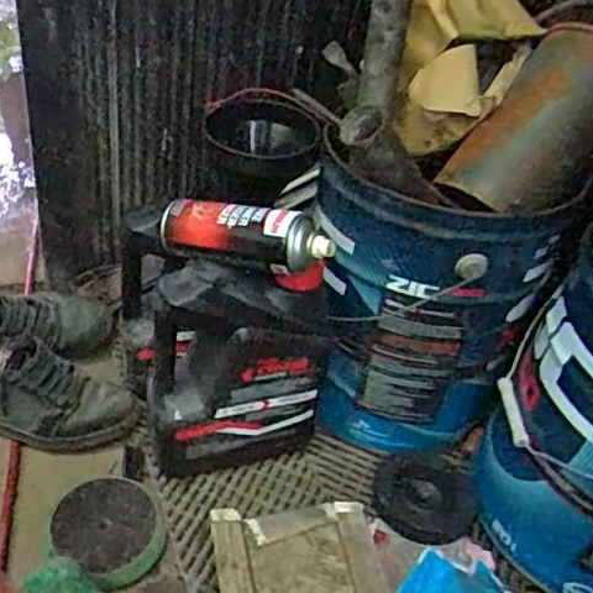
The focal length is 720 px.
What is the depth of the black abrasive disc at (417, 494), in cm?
86.1
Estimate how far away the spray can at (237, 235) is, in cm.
76.7
